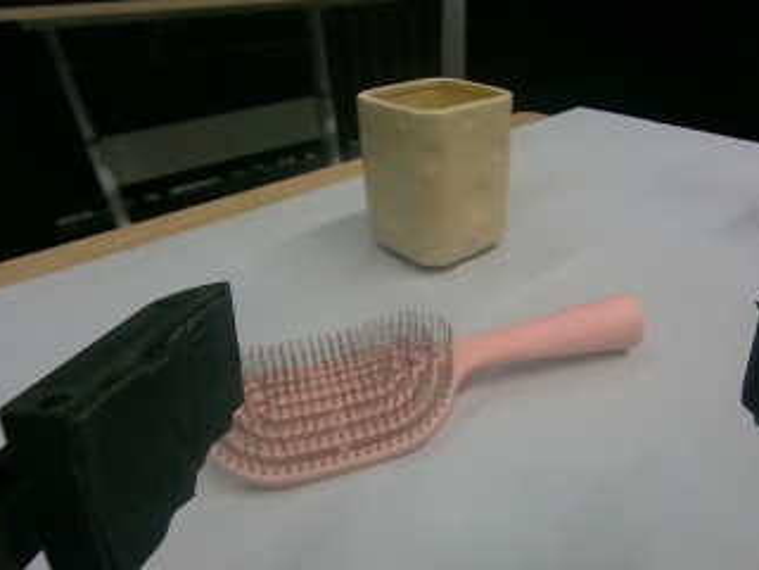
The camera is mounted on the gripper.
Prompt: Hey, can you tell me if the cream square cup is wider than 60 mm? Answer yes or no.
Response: yes

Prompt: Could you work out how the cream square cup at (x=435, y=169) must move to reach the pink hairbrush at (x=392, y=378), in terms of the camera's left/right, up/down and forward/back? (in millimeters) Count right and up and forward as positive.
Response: [-20, -116, -66]

